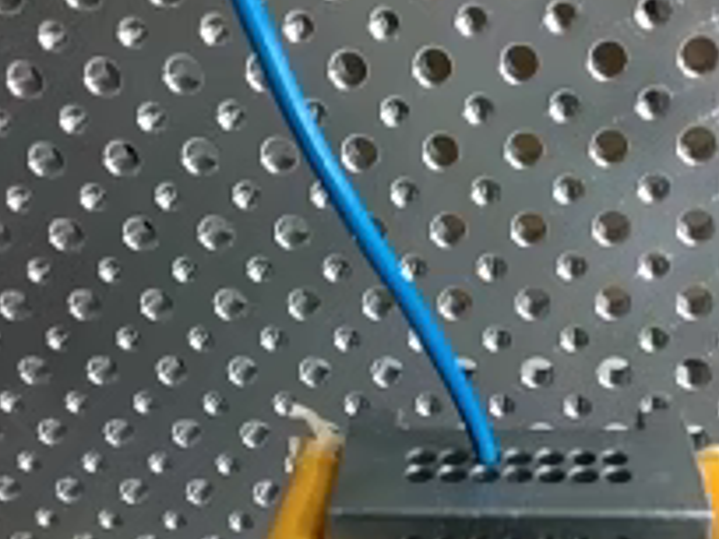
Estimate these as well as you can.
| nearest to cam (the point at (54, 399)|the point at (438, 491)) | The point at (438, 491) |
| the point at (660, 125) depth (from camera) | 23.8 cm |
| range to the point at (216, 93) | 26.2 cm |
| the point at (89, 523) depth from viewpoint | 32.8 cm |
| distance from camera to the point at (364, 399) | 28.9 cm |
